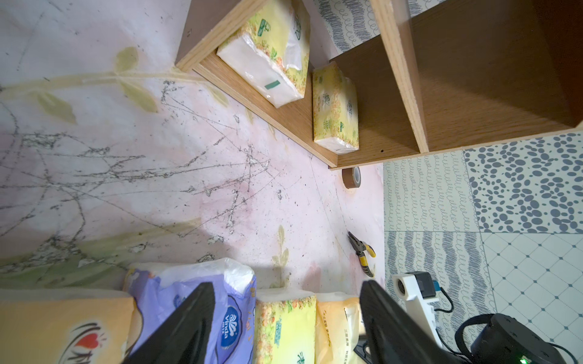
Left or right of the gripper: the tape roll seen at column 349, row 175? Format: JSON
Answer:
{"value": "right"}
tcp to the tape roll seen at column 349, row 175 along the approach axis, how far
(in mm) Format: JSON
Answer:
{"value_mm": 359}
